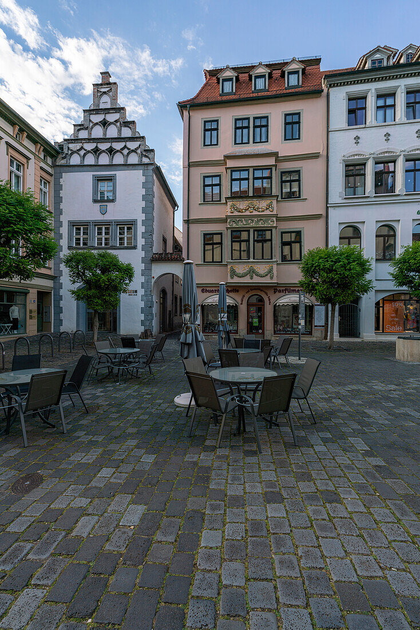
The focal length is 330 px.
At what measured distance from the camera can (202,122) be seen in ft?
73.3

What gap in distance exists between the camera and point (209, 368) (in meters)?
8.73

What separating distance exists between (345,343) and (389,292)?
197 inches

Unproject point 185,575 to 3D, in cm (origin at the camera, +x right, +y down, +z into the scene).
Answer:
(-16, 175, 219)

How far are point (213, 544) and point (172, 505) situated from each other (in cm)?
64

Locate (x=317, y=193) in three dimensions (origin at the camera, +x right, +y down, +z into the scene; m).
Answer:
(7.01, -7.86, 21.17)

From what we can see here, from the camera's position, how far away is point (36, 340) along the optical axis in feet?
60.6

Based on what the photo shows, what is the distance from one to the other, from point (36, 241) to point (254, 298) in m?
14.3

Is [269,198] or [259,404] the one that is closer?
[259,404]

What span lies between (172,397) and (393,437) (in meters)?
4.07

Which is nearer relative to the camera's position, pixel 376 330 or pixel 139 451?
pixel 139 451

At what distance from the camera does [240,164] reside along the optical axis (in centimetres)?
2111

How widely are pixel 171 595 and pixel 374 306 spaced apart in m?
21.8

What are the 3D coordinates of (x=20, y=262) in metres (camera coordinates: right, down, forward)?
(-5.87, -1.63, 10.12)

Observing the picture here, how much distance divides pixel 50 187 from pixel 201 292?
13056 millimetres

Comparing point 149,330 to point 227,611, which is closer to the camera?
point 227,611

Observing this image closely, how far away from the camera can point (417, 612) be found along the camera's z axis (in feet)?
6.38

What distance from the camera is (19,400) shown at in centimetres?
456

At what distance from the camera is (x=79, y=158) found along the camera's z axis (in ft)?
75.6

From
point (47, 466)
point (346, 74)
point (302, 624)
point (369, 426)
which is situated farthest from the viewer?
point (346, 74)

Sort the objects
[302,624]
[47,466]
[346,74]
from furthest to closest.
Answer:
[346,74] > [47,466] > [302,624]

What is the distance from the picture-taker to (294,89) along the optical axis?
2172 cm

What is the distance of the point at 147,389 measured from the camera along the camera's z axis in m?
7.62
